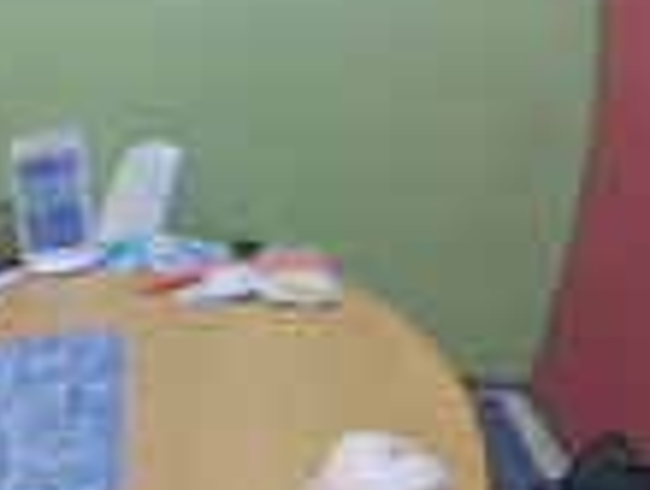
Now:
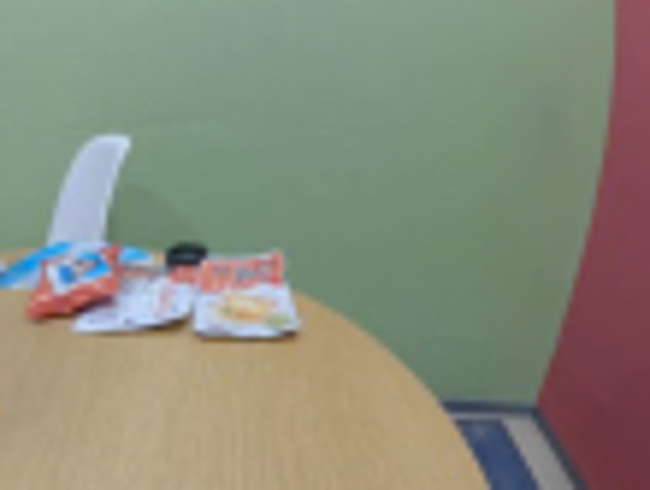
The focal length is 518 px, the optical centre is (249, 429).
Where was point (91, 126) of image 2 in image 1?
[131, 134]
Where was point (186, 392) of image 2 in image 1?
[269, 336]
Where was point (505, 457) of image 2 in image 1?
[499, 427]
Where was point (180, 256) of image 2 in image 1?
[242, 248]
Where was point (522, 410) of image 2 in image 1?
[516, 386]
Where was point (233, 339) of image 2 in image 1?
[292, 306]
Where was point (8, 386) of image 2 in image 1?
[143, 333]
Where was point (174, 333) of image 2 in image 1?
[250, 302]
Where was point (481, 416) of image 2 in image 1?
[479, 392]
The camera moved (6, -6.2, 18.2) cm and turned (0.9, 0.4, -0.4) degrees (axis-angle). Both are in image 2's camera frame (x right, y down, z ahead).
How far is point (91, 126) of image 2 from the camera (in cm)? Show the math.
Same point in image 1: (131, 134)
Lens distortion: too large to triangulate
Depth by eye ≈ 104.4 cm
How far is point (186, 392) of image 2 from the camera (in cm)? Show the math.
Same point in image 1: (269, 336)
Lens distortion: small
Corrected for the turn = (269, 336) rotated by (-0.9, -0.4, 0.4) degrees = (266, 345)
Disparity in x = 266 - 186 = 80 px
Pixels from centre = 266 - 249 = 17 px
Depth = (focal length * move right - pixels from centre * move ahead) / disparity = (518 * 6 - 17 * 18.2) / 80 = (3108 - 309.4) / 80 = 2798.6 / 80 = 35.0 cm
